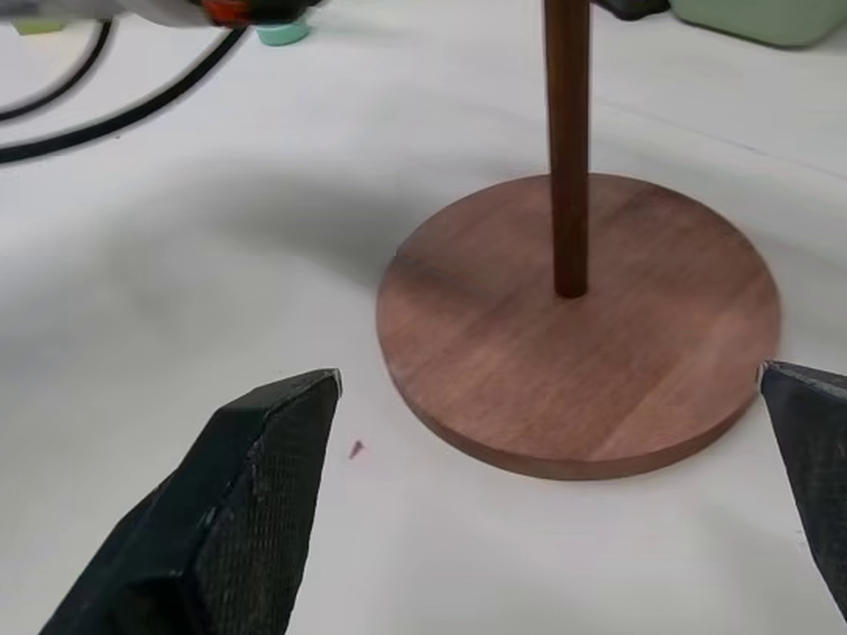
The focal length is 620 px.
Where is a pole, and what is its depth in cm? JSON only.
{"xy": [570, 245], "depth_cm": 20.4}
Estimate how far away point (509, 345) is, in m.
0.207
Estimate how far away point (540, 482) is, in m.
0.184
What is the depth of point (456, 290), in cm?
22.6
